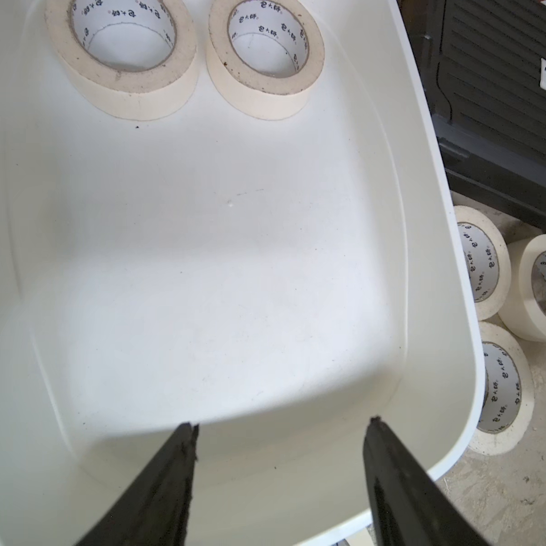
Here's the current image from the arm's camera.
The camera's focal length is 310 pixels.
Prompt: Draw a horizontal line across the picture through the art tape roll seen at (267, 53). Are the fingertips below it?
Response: yes

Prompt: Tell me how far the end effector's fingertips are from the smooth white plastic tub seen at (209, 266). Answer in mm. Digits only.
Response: 202

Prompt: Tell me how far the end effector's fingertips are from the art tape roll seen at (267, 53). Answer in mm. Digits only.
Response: 357

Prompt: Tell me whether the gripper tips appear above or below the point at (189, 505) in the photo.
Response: above

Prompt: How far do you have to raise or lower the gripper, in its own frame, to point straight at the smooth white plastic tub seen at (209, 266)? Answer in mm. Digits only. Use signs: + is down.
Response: 36

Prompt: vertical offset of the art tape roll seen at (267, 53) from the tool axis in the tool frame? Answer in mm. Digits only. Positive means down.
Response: -132

